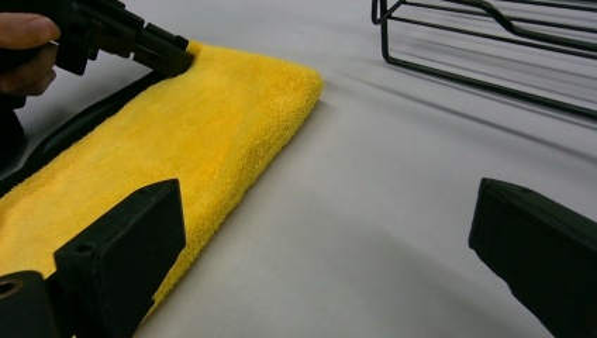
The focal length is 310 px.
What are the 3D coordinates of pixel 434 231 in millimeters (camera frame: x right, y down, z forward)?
(61, 28, 136)

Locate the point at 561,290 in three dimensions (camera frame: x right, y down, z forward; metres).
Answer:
(0.057, 0.026, 0.065)

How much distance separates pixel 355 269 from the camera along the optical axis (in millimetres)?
134

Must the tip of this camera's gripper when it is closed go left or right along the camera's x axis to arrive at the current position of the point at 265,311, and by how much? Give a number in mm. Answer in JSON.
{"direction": "left", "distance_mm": 23}

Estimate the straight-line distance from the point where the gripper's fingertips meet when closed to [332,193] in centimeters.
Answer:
4.9

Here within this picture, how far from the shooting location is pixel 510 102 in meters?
0.169

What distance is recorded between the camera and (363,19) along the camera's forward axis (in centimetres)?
25.2

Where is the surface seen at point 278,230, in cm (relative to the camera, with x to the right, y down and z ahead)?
(-1.0, 3.1, 15.4)

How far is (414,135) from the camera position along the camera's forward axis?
17.0 cm

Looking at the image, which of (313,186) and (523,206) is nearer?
(523,206)

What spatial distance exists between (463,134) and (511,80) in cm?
5.1

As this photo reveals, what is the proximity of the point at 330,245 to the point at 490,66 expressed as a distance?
150 millimetres

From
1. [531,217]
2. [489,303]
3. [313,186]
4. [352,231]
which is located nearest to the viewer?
[531,217]

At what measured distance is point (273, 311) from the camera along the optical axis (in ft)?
0.431

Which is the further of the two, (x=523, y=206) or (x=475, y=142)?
(x=475, y=142)

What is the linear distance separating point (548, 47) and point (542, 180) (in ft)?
0.329

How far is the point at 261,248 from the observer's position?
0.151 metres

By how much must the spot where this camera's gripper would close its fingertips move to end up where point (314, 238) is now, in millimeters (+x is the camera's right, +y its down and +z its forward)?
(-1, 27, 35)

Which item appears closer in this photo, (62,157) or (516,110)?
(516,110)

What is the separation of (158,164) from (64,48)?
11.5 cm

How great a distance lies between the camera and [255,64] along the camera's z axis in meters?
0.206

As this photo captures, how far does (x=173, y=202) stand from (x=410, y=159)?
12.2 cm

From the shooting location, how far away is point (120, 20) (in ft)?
0.767

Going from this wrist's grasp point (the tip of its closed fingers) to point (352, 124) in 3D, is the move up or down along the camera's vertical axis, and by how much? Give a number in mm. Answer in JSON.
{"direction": "up", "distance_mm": 33}

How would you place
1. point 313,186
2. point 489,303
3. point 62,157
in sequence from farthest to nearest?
point 62,157 > point 313,186 > point 489,303

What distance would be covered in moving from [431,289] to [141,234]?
109mm

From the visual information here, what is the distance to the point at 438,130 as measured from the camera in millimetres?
168
